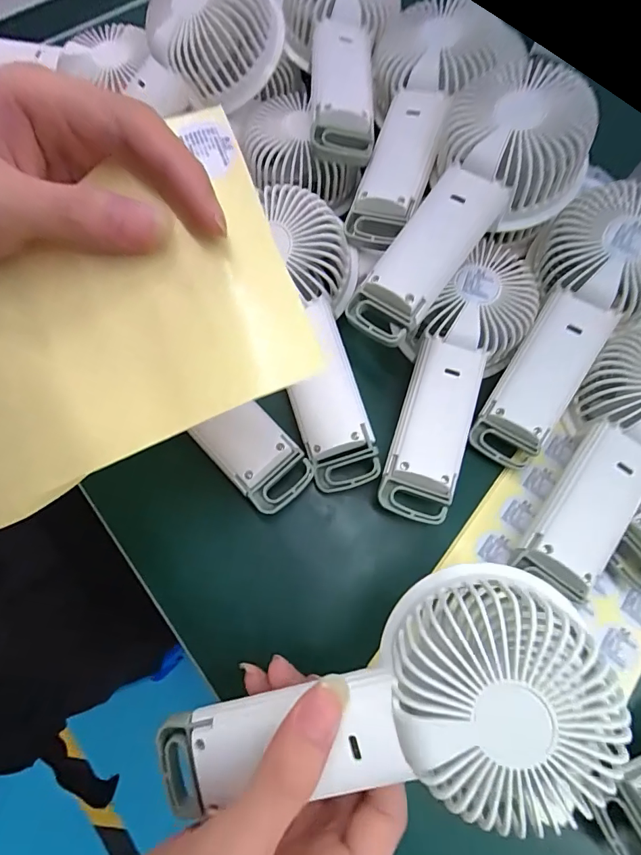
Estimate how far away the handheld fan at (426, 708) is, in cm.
16.9
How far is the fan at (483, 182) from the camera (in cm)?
24.0
